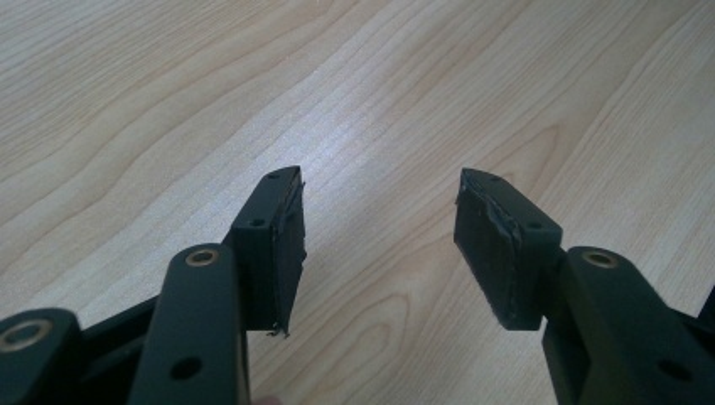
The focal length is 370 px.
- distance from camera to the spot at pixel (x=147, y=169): 15 cm
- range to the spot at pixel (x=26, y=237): 13 cm
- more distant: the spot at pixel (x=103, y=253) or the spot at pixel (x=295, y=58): The spot at pixel (x=295, y=58)
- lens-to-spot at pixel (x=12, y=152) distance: 14 cm
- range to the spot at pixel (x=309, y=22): 18 cm
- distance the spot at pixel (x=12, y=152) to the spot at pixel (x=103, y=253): 6 cm
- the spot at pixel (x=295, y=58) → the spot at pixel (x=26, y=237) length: 13 cm
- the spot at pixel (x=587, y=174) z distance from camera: 18 cm
